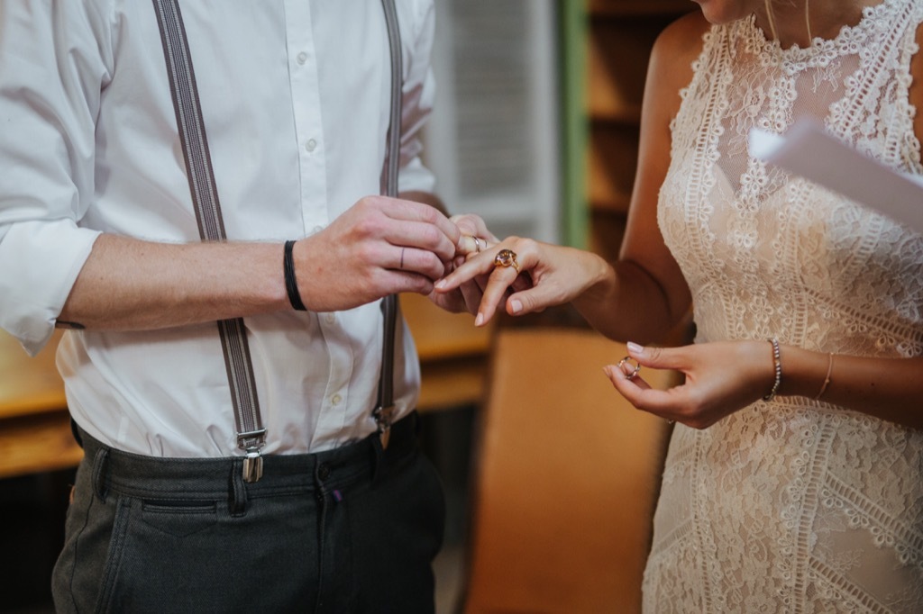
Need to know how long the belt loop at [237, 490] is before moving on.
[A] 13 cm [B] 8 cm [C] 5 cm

[C] 5 cm

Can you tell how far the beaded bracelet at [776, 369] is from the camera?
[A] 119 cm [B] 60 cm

[A] 119 cm

